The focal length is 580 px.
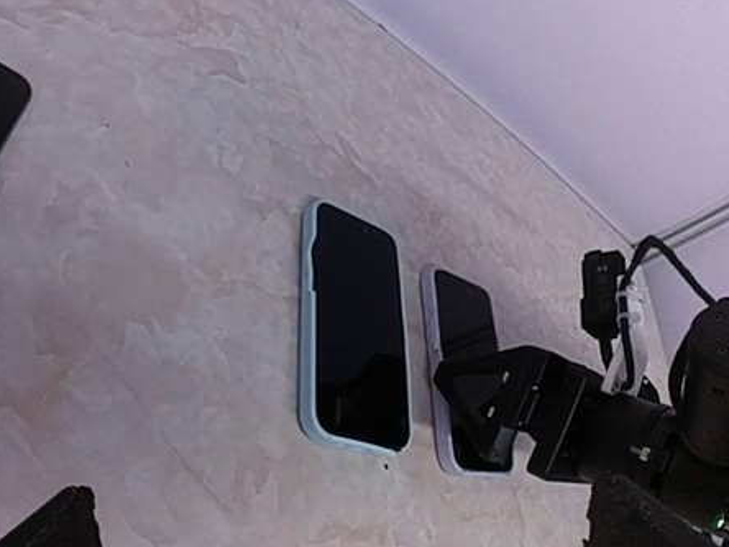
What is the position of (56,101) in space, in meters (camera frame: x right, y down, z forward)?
(-0.156, -0.086, 0.256)

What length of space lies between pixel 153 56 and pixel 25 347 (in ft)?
0.642

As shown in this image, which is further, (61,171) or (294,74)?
(294,74)

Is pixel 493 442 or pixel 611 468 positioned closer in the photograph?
pixel 611 468

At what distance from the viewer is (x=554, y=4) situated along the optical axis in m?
0.562

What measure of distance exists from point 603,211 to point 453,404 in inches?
25.75

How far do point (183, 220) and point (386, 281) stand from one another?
0.138 meters

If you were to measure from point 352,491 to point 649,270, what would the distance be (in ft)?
2.833

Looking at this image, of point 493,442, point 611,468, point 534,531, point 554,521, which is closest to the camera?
point 611,468

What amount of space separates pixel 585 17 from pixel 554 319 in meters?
0.336

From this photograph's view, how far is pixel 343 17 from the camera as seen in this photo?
19.83 inches

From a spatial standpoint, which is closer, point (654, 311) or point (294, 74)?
point (294, 74)

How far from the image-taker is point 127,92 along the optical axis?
292mm

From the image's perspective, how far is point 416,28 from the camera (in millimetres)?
593

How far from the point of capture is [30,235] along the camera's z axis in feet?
0.732

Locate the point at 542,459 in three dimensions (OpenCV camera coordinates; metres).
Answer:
(0.097, 0.101, 0.295)

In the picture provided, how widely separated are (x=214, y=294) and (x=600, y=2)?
0.532m

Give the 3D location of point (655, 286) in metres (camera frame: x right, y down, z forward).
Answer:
(0.521, 0.030, 0.951)

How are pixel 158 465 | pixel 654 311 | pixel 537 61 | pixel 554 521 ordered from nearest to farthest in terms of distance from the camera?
1. pixel 158 465
2. pixel 554 521
3. pixel 537 61
4. pixel 654 311

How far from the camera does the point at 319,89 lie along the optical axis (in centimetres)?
42.6

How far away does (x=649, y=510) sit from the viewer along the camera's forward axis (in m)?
0.081

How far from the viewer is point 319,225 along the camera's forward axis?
0.344 m

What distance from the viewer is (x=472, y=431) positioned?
0.333 m
